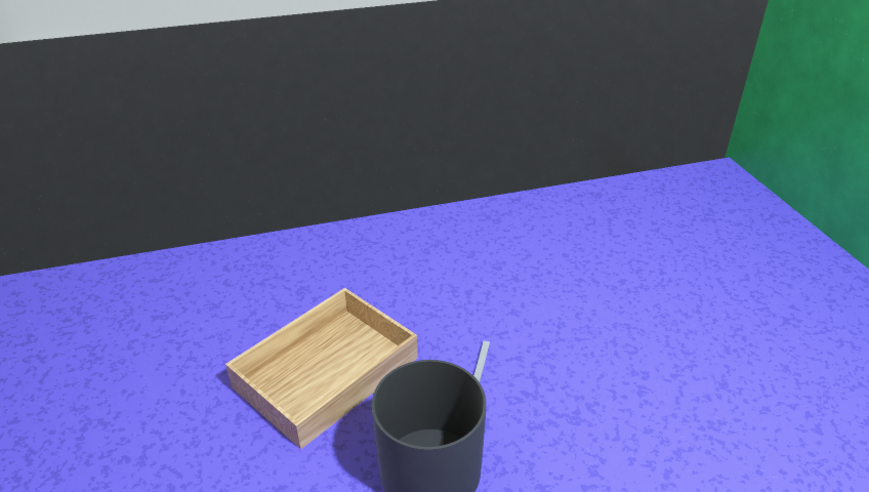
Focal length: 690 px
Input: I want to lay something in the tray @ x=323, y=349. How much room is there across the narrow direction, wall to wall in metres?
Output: 0.13
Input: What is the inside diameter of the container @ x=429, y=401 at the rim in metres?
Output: 0.12
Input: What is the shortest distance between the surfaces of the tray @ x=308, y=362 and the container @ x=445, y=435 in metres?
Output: 0.07
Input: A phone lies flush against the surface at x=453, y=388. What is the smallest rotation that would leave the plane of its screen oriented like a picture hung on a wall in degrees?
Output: 1
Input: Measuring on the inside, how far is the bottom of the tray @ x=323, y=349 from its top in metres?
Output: 0.04
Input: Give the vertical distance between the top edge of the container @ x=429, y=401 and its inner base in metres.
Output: 0.12
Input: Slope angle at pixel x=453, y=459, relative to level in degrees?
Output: 89
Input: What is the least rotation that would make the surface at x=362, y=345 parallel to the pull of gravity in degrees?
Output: 90
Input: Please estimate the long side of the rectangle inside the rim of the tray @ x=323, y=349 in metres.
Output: 0.19
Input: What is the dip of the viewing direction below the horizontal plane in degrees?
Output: 37
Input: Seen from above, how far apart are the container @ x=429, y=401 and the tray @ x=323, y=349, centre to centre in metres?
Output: 0.21
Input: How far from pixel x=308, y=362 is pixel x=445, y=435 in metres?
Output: 0.22
